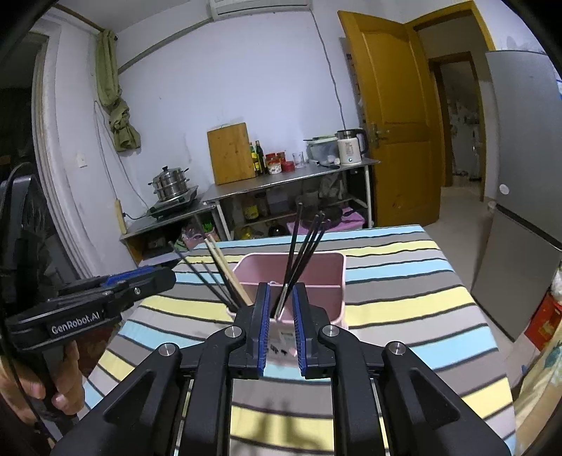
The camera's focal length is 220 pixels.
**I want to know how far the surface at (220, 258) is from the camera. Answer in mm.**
269 millimeters

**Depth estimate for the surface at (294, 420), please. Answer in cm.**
19.8 centimeters

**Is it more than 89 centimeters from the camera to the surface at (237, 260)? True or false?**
false

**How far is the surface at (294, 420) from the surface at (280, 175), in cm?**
138.7 centimeters

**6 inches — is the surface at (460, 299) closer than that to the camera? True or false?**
false

